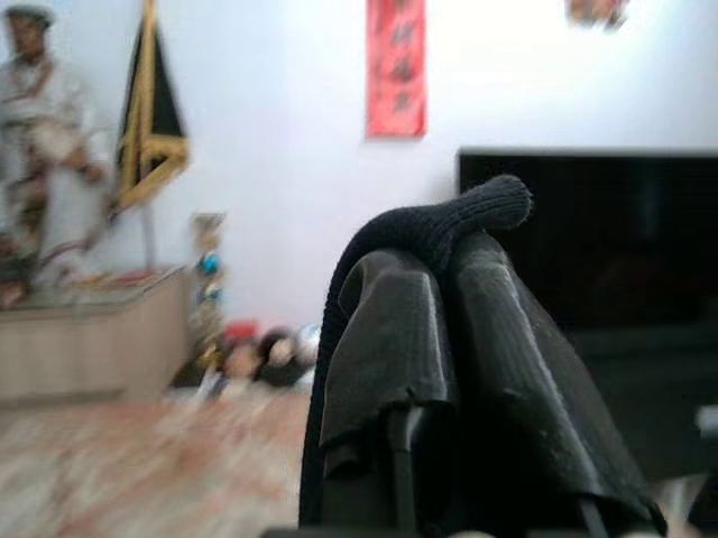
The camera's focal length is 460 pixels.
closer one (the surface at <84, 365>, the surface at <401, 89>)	the surface at <84, 365>
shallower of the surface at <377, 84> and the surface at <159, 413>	the surface at <159, 413>
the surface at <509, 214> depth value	9.6 cm
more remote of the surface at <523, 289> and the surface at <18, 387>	the surface at <18, 387>
